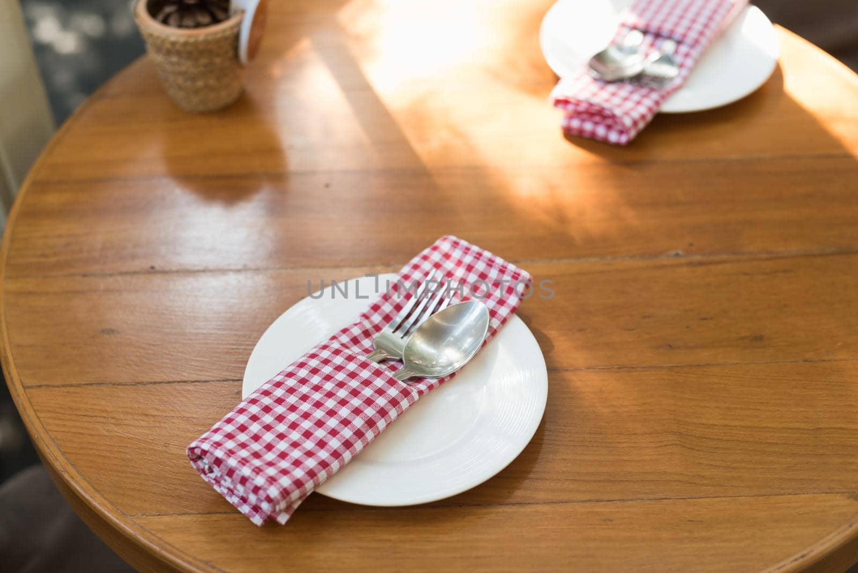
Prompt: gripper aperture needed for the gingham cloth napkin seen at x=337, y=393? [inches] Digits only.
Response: 2.6

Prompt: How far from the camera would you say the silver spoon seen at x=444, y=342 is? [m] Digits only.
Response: 0.821

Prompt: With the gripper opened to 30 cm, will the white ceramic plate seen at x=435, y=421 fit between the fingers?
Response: yes

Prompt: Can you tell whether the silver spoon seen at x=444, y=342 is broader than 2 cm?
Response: yes

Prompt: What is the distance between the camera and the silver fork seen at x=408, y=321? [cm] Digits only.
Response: 83.6

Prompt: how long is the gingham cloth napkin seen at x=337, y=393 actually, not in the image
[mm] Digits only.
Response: 224

